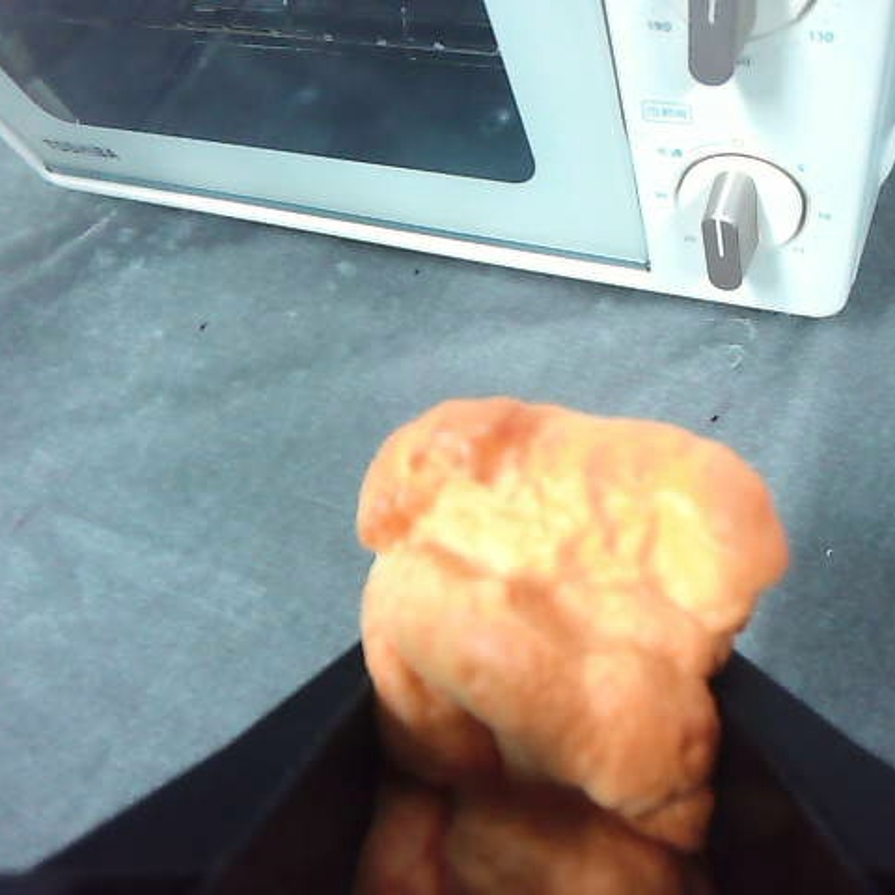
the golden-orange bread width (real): 0.04 meters
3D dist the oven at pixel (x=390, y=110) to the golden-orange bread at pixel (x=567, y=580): 0.35 meters
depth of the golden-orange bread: 0.09 meters
